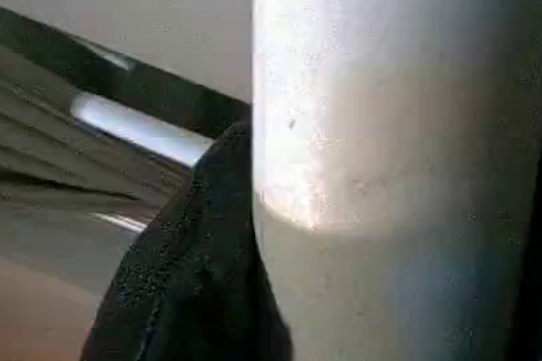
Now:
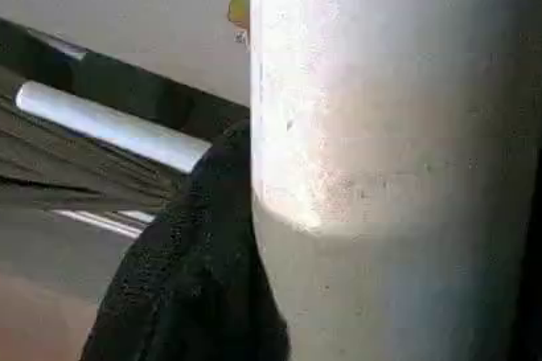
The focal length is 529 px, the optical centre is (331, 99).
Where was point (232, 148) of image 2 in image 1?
on the gripper
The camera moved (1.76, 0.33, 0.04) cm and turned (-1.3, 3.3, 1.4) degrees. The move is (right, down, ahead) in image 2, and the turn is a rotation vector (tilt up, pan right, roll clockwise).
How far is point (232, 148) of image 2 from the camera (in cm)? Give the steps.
Match in image 1: it moves with the camera, so can't triangulate
Estimated depth ≈ 8.5 cm
